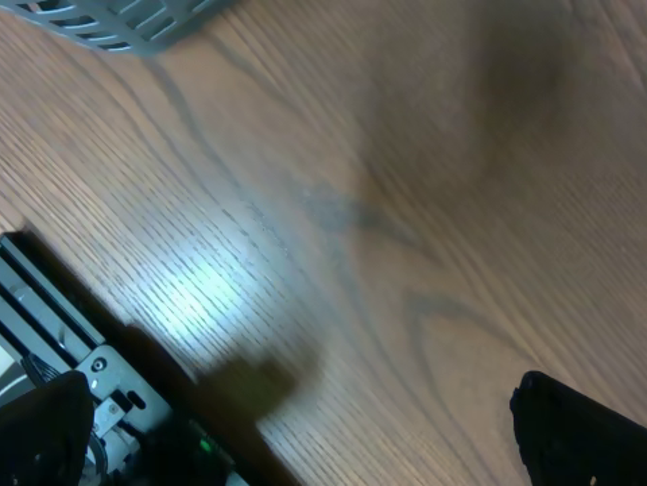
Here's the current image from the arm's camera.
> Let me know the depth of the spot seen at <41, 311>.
30.0 cm.
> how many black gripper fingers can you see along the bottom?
two
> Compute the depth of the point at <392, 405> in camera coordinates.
32.7 cm.
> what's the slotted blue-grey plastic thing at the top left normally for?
looks like a basket, for holding items
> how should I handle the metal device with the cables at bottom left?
gently, don't snag the cables
